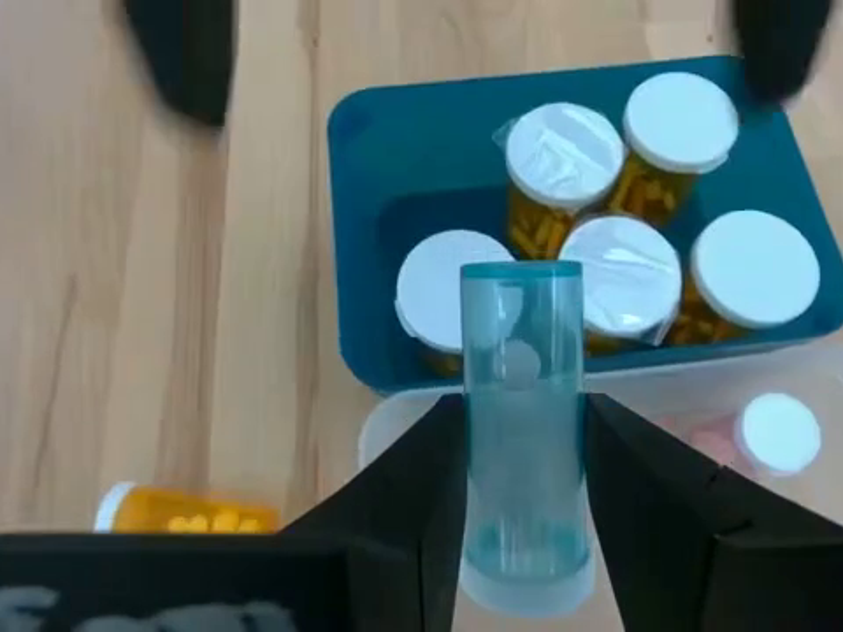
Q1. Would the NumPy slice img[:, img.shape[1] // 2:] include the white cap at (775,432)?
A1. yes

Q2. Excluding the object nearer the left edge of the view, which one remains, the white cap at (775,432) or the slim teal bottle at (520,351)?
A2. the white cap

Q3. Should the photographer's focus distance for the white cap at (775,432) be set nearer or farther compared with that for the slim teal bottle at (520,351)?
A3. farther

